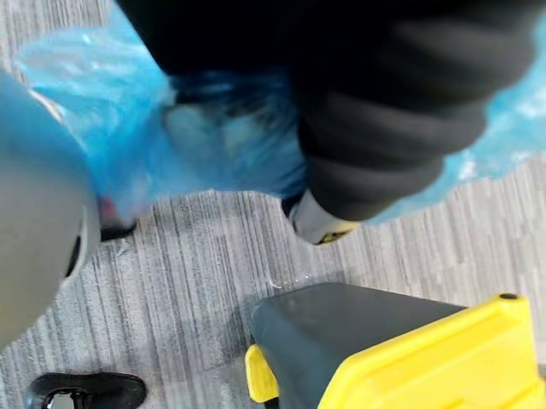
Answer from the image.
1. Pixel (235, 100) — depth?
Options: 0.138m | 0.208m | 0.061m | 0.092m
0.092m
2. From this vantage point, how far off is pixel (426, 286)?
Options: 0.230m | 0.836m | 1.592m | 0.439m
0.836m
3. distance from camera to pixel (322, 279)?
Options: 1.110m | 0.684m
0.684m
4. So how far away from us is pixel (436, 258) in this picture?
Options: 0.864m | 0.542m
0.864m
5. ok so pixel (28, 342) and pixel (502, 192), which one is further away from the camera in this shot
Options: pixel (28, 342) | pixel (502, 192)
pixel (502, 192)
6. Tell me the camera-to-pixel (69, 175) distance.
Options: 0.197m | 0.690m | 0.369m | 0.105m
0.105m
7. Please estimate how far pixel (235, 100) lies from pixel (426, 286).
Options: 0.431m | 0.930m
0.930m
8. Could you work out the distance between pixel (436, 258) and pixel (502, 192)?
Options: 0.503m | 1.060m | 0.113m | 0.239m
0.503m
